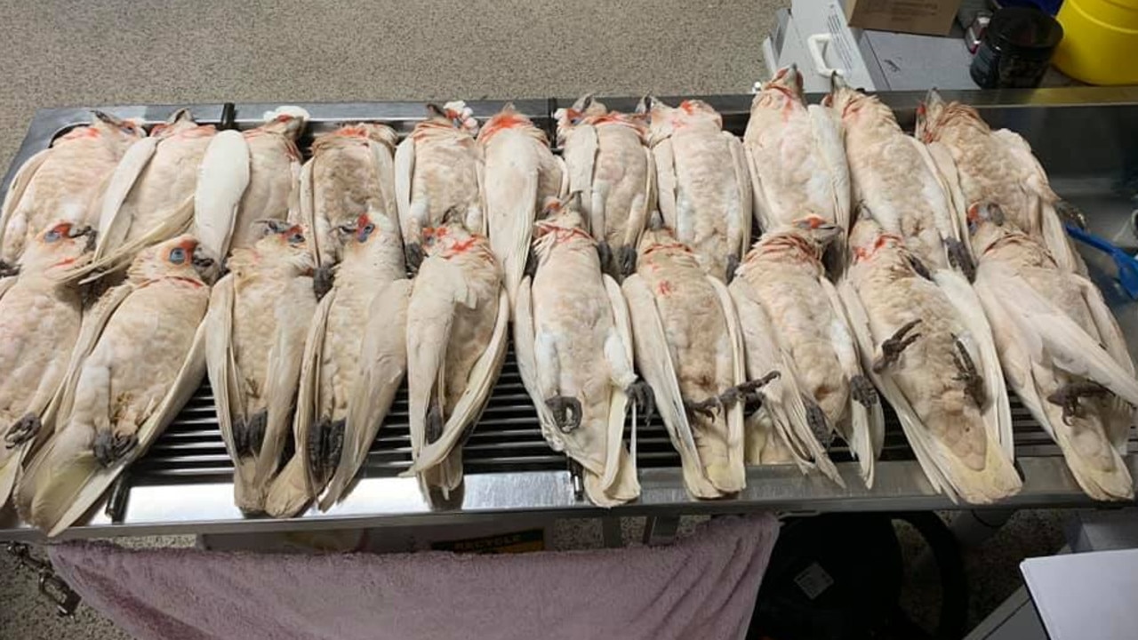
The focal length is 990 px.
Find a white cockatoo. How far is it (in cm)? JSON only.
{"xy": [578, 356], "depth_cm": 107.2}
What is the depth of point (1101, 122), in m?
1.459
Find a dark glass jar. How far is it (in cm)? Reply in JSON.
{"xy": [1015, 48], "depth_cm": 148.4}
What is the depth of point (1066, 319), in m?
1.093
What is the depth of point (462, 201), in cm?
122.0
